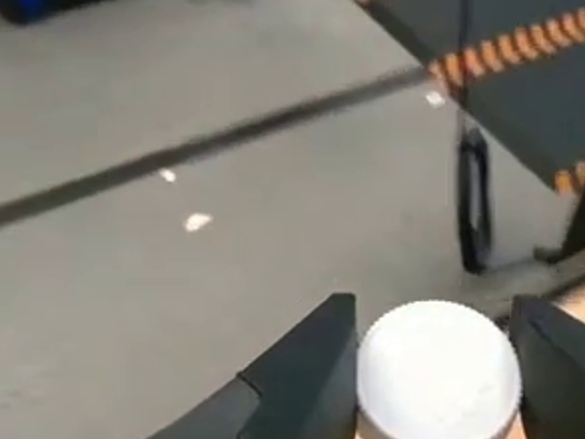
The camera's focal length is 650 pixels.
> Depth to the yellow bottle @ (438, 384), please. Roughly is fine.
Maybe 0.1 meters.
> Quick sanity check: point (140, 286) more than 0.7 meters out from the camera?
Yes
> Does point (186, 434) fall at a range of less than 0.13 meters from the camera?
Yes
